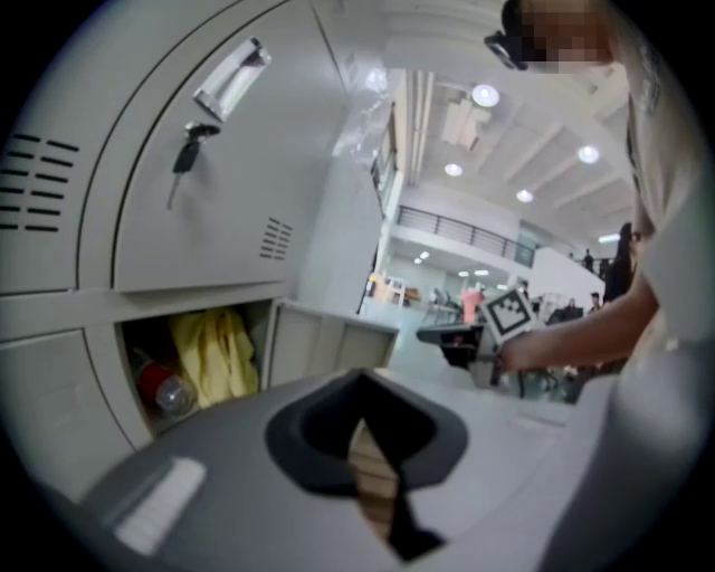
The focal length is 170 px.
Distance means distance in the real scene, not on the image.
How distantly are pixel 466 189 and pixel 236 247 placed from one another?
24.666ft

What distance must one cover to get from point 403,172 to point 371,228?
6.20 metres

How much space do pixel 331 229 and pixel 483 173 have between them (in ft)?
21.80

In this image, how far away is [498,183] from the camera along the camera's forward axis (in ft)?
13.71

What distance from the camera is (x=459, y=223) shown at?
5.48m

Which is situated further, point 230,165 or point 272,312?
point 272,312

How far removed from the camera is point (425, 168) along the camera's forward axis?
5.02 m

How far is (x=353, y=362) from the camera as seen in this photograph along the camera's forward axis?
0.34 m

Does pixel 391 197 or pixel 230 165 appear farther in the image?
pixel 391 197

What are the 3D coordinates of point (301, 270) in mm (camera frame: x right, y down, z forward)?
(-129, -36, 358)

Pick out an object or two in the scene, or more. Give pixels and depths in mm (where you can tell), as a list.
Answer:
- red-capped bottle (163, 388)
- yellow cloth (218, 351): 266 mm
- door (326, 343): 318 mm

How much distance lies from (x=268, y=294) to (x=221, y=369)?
19.2 centimetres

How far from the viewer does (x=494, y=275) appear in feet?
17.73

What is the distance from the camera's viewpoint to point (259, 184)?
177 millimetres

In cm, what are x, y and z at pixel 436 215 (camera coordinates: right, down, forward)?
(283.7, -268.7, 563.5)

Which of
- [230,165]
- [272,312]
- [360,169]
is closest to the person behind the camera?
[230,165]

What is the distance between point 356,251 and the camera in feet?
1.73

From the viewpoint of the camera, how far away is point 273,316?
30.0 cm
